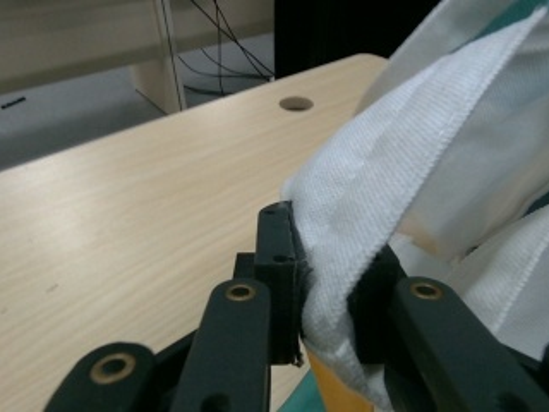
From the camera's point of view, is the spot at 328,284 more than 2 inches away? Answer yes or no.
Yes.
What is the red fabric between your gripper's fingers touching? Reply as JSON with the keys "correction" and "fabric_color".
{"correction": "The fabric between the gripper's fingers is white, not red.", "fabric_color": "white"}
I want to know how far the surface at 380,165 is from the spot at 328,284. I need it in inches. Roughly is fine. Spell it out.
One inch.
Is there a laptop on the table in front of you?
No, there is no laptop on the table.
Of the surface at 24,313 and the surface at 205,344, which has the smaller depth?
The surface at 205,344.
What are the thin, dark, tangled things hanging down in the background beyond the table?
Black cables
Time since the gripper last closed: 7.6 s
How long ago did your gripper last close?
7.6 seconds ago
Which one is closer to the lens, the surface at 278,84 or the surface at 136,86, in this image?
The surface at 278,84.
